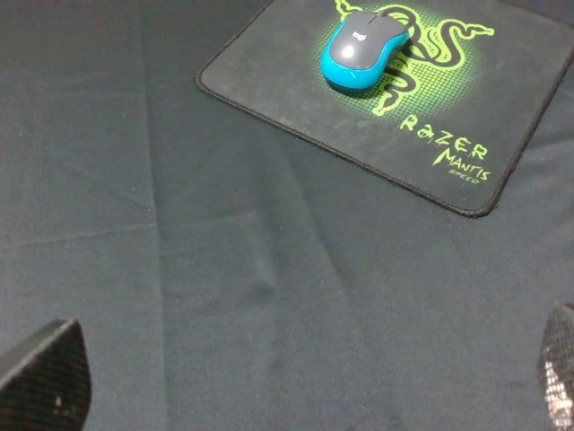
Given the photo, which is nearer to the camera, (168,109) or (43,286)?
(43,286)

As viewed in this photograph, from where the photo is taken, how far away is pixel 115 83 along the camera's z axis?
1.551 ft

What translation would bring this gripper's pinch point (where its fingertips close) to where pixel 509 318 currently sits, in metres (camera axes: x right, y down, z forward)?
(0.041, -0.010, -0.011)

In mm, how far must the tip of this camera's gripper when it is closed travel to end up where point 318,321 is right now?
235

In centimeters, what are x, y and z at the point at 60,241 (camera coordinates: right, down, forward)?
(-16.2, 1.6, 38.6)

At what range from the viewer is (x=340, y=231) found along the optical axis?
1.289 feet

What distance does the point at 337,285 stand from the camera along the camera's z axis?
0.369 metres

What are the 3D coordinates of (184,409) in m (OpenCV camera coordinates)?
(-0.063, 0.113, 0.324)

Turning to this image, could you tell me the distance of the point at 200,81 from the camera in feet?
1.549

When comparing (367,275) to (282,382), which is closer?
(282,382)

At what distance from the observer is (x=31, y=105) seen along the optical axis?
45.8cm

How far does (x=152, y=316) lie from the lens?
0.355 metres

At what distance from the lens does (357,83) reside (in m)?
0.448

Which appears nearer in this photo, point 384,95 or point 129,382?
point 129,382

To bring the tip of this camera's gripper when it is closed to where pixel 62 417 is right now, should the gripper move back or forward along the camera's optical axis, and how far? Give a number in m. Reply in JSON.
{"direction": "back", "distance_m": 0.041}

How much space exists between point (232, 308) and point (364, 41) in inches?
9.49

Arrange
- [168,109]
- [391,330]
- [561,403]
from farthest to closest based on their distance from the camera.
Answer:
[168,109]
[391,330]
[561,403]

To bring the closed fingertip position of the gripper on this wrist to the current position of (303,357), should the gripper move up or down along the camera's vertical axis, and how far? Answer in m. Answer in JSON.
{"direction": "down", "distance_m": 0.057}

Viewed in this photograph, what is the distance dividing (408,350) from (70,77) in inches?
14.19

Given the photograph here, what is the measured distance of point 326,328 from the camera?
1.157 feet

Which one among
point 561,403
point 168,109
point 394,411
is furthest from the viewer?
point 168,109

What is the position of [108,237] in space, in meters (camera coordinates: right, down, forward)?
(-0.129, 0.014, 0.388)

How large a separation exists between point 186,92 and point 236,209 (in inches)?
5.09

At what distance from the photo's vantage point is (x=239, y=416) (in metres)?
0.322

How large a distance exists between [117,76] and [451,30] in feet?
1.001

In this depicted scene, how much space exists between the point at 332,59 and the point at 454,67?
0.377 feet

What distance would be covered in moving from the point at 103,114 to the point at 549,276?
0.363 meters
